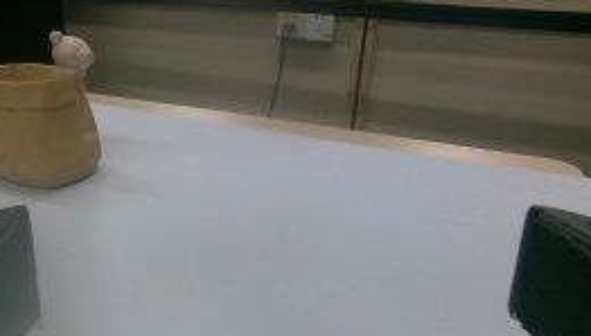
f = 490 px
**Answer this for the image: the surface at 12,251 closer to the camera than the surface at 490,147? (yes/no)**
yes

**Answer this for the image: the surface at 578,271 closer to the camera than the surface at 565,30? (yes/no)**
yes

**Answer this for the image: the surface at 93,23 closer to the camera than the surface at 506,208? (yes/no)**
no

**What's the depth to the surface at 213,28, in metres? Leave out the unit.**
1.55

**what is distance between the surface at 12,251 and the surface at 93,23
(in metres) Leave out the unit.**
1.77

